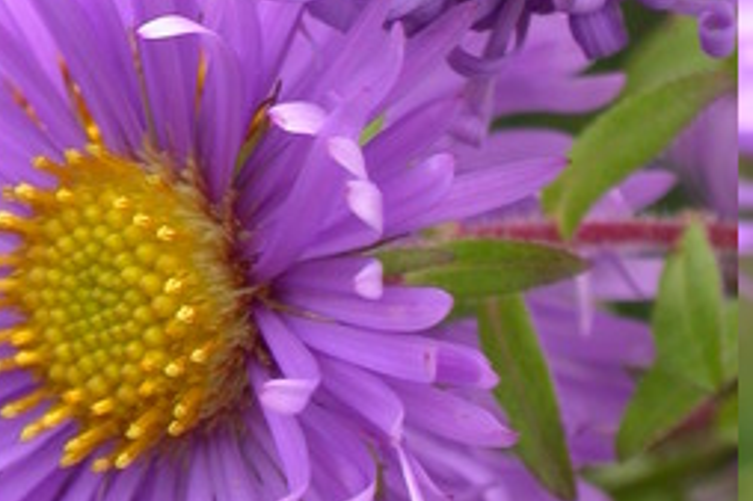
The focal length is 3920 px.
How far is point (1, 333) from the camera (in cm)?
16.1
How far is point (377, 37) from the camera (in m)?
0.143
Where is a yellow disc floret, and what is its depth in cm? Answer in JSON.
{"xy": [117, 303], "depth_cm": 15.8}
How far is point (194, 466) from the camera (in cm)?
15.8
